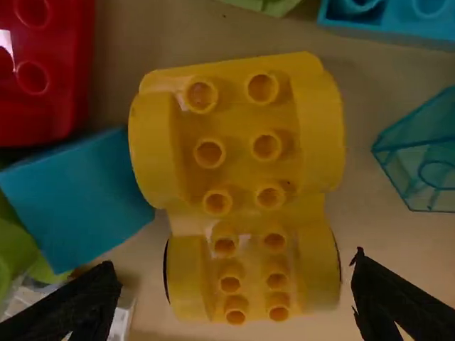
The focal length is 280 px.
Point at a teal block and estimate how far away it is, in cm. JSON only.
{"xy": [79, 192], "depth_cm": 8.0}
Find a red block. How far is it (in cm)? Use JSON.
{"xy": [43, 71], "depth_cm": 7.5}
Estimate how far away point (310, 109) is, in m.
0.07
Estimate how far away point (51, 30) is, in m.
0.07
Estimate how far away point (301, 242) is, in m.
0.09
